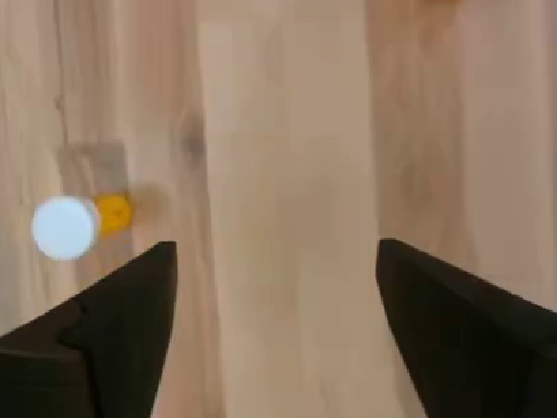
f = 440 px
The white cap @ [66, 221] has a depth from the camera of 17.7 centimeters.
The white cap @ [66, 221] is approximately 2.8 centimeters in width.
